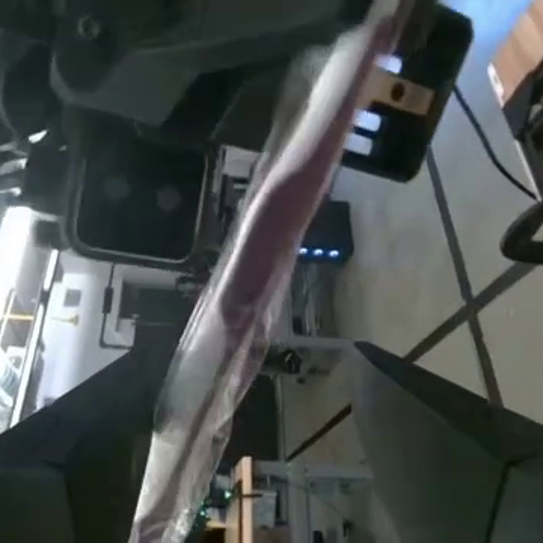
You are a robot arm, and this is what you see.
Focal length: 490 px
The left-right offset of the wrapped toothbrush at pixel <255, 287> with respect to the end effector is 0.3 centimetres left.
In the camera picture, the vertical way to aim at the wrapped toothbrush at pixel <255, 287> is up.
